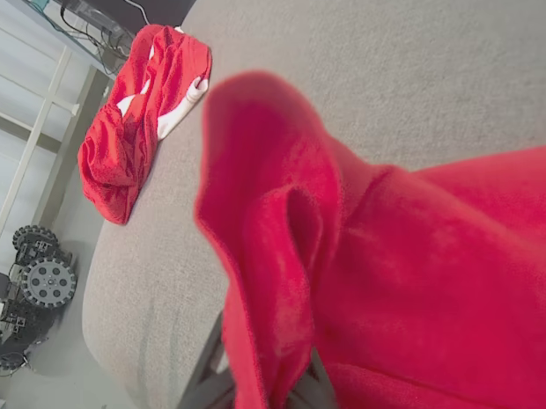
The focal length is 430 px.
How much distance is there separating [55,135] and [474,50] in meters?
2.42

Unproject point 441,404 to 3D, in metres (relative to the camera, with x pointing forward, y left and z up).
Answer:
(0.115, -0.045, -0.053)

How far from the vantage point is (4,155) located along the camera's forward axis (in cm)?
215.2

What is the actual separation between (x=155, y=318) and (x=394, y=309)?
229 millimetres

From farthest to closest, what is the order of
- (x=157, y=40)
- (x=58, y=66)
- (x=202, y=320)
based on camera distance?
(x=58, y=66)
(x=157, y=40)
(x=202, y=320)

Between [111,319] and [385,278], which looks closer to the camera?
[385,278]

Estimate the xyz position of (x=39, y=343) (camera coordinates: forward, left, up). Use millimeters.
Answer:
(1637, 917, -546)

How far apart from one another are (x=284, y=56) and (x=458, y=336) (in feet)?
0.75

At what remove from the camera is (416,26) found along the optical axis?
8.49 inches

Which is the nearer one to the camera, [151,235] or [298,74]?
[298,74]

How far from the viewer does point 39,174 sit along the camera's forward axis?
224.1 centimetres

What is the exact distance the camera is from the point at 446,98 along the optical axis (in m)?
0.18

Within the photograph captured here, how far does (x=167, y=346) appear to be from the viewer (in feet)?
0.94

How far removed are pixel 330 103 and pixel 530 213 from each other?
13.6 cm

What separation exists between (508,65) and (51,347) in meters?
1.81

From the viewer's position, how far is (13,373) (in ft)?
6.06

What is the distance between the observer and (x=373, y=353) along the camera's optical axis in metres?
0.13

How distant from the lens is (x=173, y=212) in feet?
1.15

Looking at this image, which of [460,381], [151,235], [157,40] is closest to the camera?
[460,381]

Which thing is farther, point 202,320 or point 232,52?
point 232,52

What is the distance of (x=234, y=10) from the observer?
428 mm

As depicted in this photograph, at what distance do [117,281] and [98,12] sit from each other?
1235 millimetres

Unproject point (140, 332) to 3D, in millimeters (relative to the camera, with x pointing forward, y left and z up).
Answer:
(328, 102, -100)
